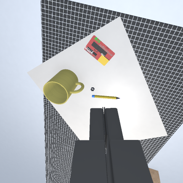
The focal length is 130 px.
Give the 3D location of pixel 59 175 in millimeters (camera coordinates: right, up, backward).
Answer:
(-230, -607, -931)

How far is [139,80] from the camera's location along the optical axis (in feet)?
1.386

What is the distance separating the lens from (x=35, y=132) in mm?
2001

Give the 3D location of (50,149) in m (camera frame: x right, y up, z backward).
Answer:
(-0.244, -0.349, -0.774)

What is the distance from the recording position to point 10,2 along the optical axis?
3.589ft

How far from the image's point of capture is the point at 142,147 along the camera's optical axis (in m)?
0.583

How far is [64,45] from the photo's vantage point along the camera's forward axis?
0.422 m

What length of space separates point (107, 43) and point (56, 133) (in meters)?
0.521

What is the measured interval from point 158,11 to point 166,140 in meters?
0.858

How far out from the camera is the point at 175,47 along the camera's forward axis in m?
0.351

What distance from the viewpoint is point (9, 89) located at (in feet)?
5.385

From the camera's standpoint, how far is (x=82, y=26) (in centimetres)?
37.9

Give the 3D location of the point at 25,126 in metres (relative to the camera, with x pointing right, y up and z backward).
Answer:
(-1.006, -0.526, -1.975)

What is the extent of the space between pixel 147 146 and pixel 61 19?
0.604 meters

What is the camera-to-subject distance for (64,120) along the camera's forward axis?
1.991ft
